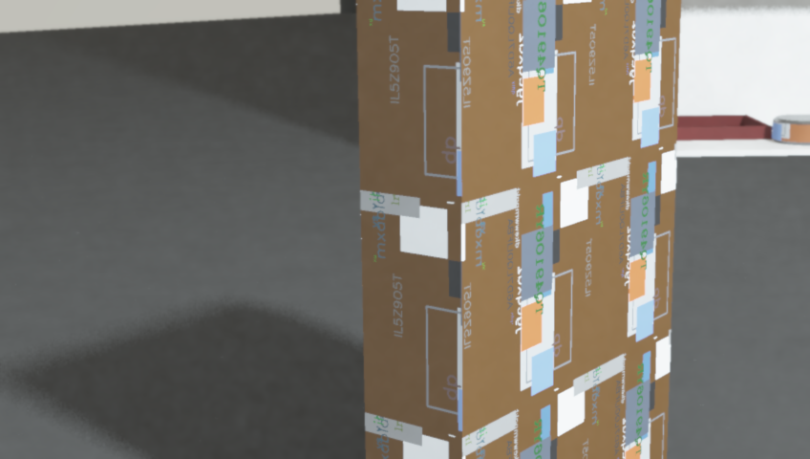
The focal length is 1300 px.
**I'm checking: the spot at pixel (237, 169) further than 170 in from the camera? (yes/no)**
No.

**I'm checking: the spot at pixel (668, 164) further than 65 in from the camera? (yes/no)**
No.

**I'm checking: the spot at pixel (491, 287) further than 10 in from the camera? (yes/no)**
Yes.

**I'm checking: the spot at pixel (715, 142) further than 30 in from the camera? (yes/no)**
Yes.

